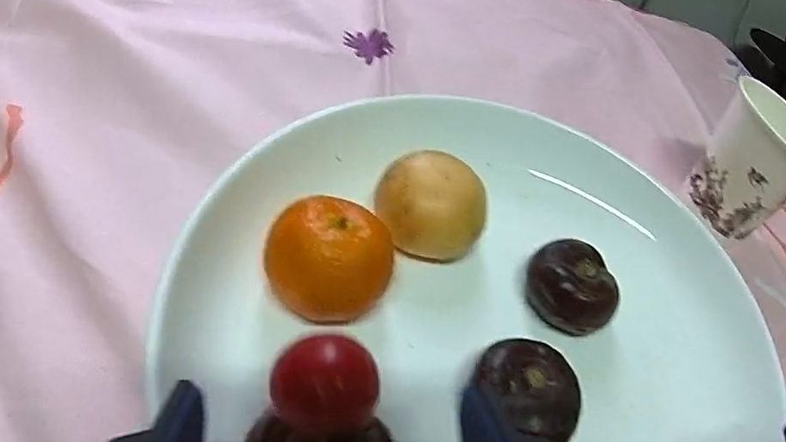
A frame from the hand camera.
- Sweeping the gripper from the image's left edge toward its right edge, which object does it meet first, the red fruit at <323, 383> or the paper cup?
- The red fruit.
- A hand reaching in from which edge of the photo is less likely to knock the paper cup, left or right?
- Left.
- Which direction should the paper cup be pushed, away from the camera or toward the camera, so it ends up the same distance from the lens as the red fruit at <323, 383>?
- Toward the camera.
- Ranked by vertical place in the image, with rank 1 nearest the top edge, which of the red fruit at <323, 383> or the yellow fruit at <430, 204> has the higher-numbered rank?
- The red fruit.
